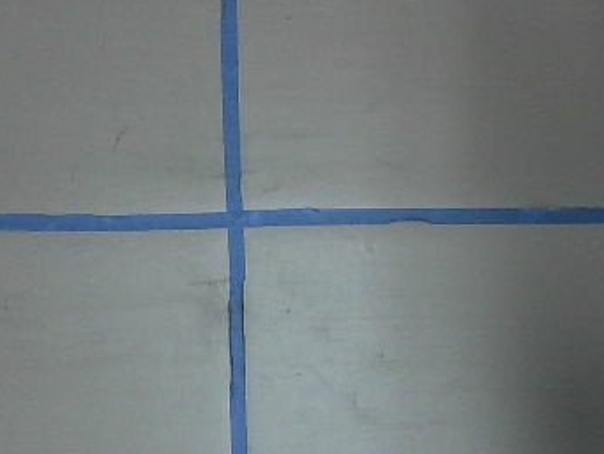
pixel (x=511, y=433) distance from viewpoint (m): 0.50
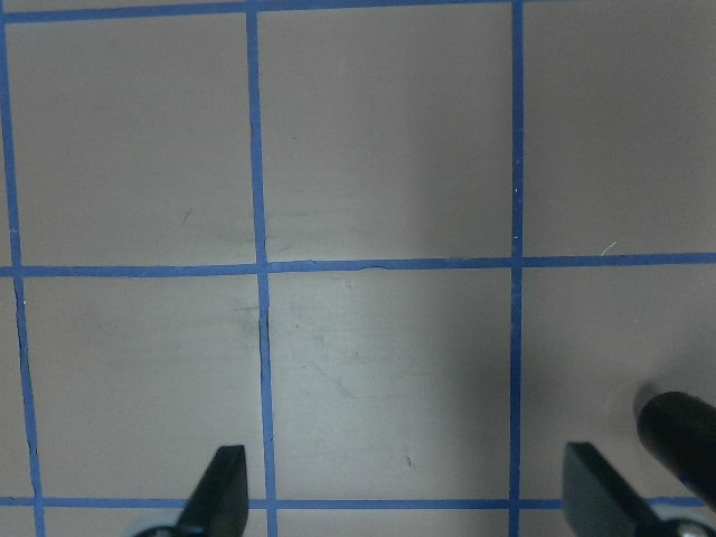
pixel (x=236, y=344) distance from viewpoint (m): 0.50
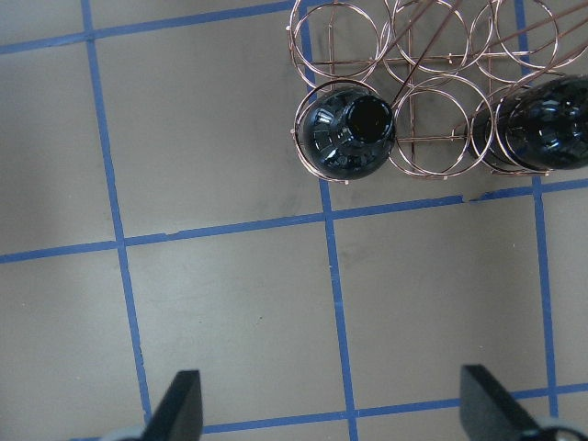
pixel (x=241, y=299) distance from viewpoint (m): 0.50
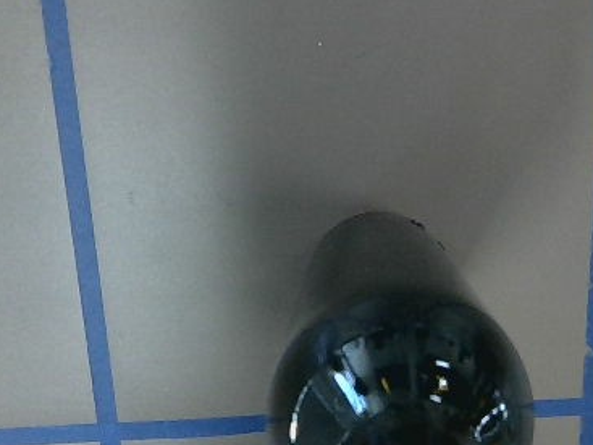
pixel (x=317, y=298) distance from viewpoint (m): 0.23
